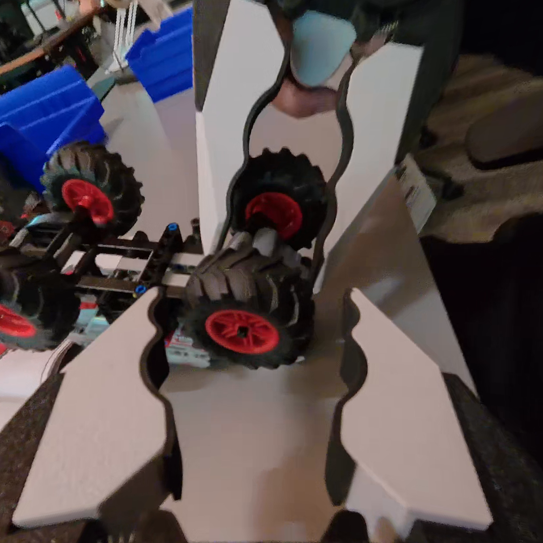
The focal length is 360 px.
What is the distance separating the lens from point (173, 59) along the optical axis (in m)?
0.67

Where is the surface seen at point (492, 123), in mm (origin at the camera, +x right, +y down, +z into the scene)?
(207, -134, 377)

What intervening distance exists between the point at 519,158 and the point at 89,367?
38.7 cm

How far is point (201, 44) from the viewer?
150 mm

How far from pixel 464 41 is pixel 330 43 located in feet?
0.37

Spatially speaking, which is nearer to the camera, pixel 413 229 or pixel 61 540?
pixel 61 540

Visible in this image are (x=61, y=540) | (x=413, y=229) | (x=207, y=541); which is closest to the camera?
(x=61, y=540)

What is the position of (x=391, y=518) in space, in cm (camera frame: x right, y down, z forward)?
(2.1, 4.5, 5.9)

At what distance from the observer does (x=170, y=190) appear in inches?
16.93

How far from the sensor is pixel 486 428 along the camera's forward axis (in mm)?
75

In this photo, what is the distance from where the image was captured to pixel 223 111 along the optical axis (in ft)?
0.51

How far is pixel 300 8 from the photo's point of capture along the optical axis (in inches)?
6.07

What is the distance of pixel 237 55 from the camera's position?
0.496ft

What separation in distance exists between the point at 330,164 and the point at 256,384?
0.23 m

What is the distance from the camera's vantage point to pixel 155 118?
638mm

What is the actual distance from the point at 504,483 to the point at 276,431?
5.33 inches

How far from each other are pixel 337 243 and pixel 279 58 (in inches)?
2.90

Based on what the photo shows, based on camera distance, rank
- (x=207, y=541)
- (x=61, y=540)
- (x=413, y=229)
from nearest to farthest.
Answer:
(x=61, y=540), (x=207, y=541), (x=413, y=229)

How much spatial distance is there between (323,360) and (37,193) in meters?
0.50

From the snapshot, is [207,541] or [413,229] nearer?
[207,541]

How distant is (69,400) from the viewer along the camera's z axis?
77mm

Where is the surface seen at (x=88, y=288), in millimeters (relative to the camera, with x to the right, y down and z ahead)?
(-94, 10, 181)
